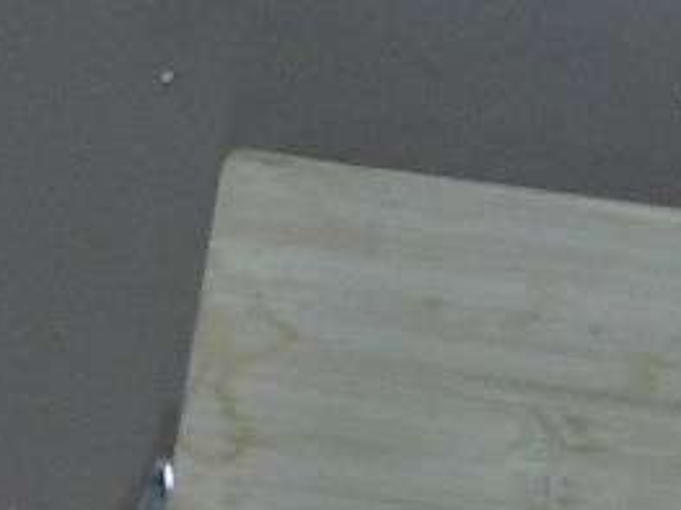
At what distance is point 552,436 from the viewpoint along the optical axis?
236 millimetres

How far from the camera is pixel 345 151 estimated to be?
260mm

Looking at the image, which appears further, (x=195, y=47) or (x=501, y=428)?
(x=195, y=47)

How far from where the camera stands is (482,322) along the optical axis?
0.239 m

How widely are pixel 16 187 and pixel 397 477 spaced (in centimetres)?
10.3

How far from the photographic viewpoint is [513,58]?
25.6 centimetres

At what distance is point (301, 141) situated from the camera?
0.261 metres

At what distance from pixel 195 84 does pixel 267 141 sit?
0.020 m

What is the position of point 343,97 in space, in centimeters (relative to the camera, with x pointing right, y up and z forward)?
(0.0, 3.4, 26.1)

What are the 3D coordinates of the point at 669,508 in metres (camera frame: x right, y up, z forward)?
(0.064, -0.050, 0.233)

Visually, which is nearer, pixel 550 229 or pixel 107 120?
pixel 550 229

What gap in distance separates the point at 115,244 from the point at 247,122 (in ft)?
0.124

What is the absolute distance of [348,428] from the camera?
0.793 ft

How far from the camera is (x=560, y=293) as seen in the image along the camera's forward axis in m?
0.237

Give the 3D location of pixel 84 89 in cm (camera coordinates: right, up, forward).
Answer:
(-5.5, 3.6, 26.8)

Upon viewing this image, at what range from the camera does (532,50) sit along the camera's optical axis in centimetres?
25.6

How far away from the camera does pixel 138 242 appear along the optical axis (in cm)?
26.5

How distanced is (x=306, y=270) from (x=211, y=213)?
0.101 ft

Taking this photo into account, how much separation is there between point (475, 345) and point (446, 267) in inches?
0.64

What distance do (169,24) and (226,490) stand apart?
0.326ft

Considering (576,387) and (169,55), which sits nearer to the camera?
(576,387)
